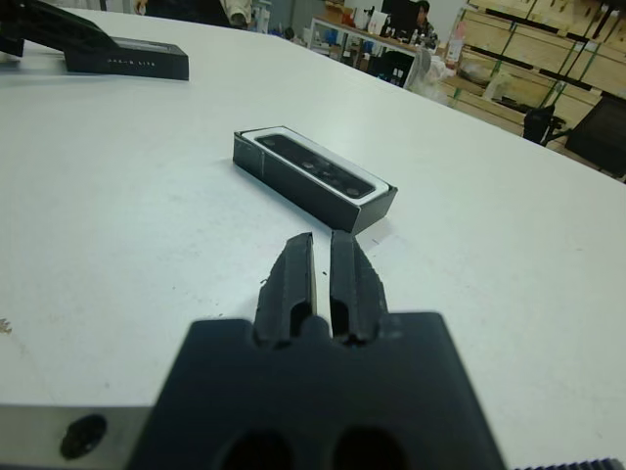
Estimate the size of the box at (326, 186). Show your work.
Real span ≈ 11.1 cm
Endpoints: (235, 133), (380, 217)
Apparent span = sqrt((380 - 235)^2 + (217 - 133)^2) = 168 px
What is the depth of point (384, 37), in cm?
312.6
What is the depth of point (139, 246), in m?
0.127
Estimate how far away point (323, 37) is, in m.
4.359
